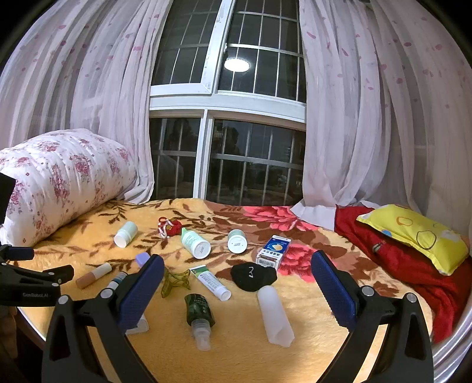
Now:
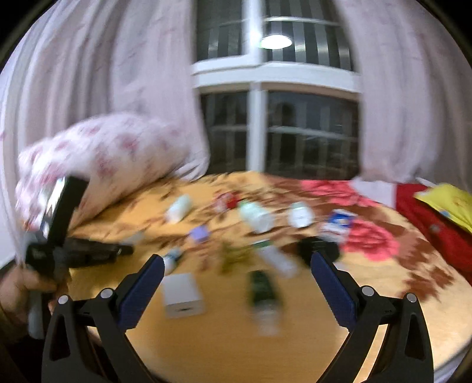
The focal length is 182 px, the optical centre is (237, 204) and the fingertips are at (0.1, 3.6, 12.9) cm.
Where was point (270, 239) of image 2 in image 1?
[207, 265]
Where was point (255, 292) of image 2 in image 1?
[191, 313]
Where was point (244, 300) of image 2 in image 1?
[183, 319]
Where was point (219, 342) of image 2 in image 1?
[164, 356]
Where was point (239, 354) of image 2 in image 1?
[182, 365]
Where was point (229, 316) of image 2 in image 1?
[170, 334]
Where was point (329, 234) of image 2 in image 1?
[265, 259]
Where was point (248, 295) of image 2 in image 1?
[187, 315]
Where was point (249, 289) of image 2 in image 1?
[187, 310]
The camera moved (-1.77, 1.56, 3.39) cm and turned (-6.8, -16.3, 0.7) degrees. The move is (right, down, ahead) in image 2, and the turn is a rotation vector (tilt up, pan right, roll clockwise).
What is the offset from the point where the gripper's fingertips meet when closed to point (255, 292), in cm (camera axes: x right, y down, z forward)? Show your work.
Same point in image 1: (191, 313)
Lens distortion: too large to triangulate
Depth ≈ 17.4 cm
Right of the camera ≈ 1.9 cm
Down from the camera ≈ 9.2 cm
From the fingertips = (right, down, depth) - fingertips = (1.9, 9.2, 17.4) - (0.1, 3.6, 12.9) = (1.8, 5.6, 4.5) cm
Between the fingers? no
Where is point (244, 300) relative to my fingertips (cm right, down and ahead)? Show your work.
Same point in image 1: (183, 319)
Lens distortion: too large to triangulate
Depth ≈ 18.8 cm
Right of the camera ≈ 0.7 cm
Down from the camera ≈ 11.0 cm
From the fingertips = (right, down, depth) - fingertips = (0.7, 11.0, 18.8) - (0.1, 3.6, 12.9) = (0.6, 7.4, 5.9) cm
Between the fingers? no
